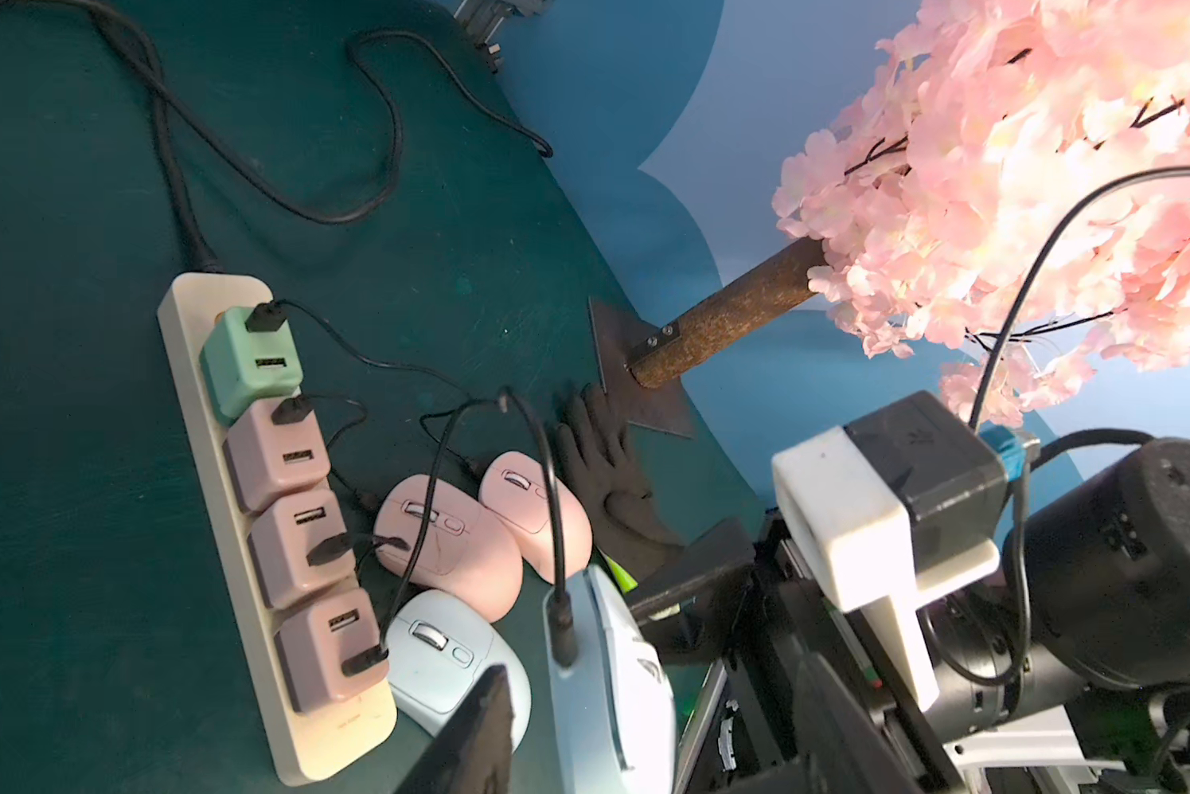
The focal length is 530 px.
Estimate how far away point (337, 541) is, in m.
0.229
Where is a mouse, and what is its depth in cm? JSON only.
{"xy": [444, 643], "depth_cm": 29.7}
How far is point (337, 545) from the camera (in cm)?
22.9
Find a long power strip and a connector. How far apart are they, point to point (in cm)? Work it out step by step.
Long power strip: pixel (317, 742), depth ≈ 24.1 cm
Connector: pixel (247, 357), depth ≈ 23.9 cm
Gap across the image ≈ 16.5 cm
Depth gap = 24.1 − 23.9 = 0.2 cm
Distance = √(gap across the image² + depth gap²) = √(16.5² + 0.2²) = 16.5 cm
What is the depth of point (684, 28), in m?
0.574
